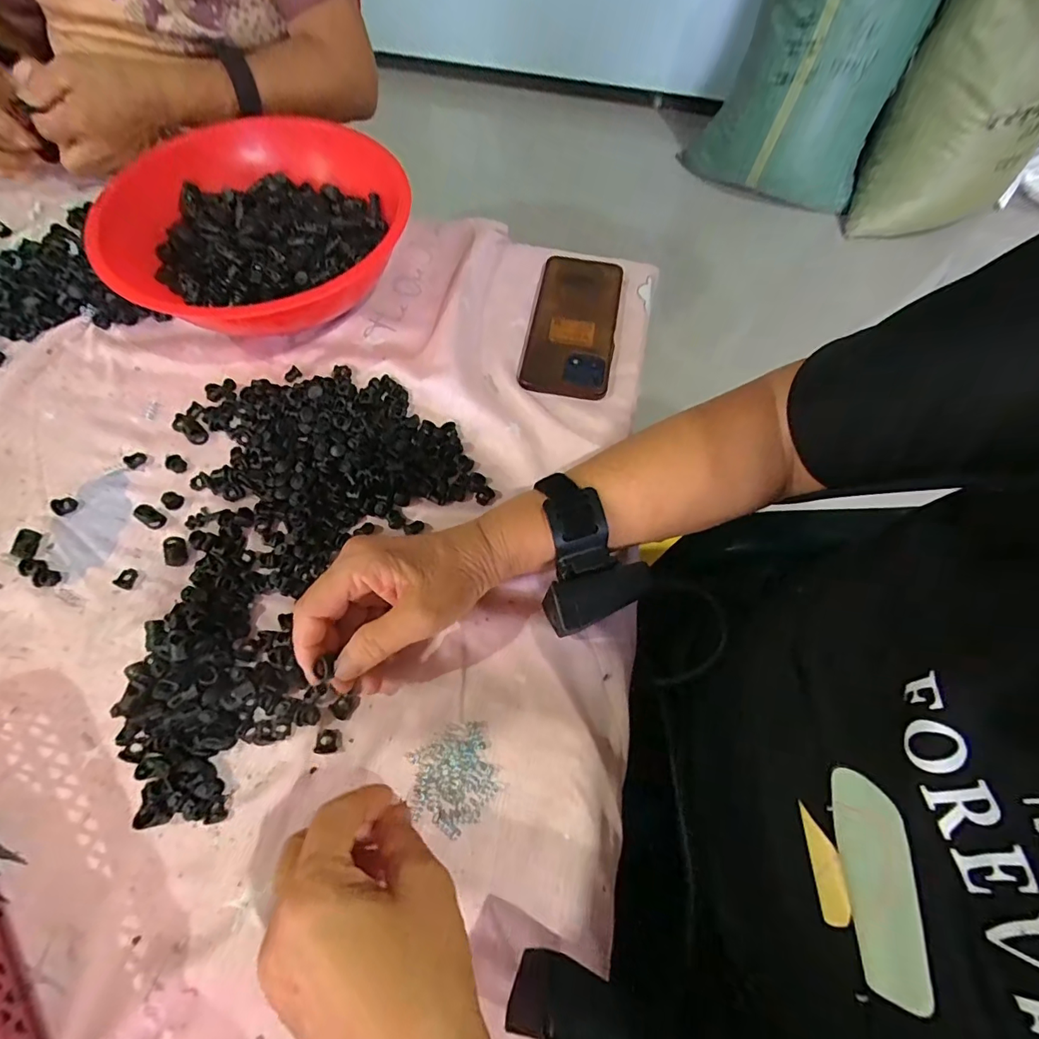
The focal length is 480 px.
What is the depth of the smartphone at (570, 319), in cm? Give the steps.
Edge pixels: (582, 259), (560, 396)
True size parallel to the image plane ≈ 12.8 cm
Size in pixels = √((582 − 560)² + (396 − 259)²) = 139 px
Depth = focal length × true size ÷ size in pixels = 480 × 12.8 ÷ 139 = 44.2 cm
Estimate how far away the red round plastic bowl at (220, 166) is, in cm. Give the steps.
Edge pixels: (86, 225), (407, 225)
True size parallel to the image plane ≈ 28.7 cm
Size in pixels = 407 − 86 = 321 px
Depth = focal length × true size ÷ size in pixels = 480 × 28.7 ÷ 321 = 42.9 cm
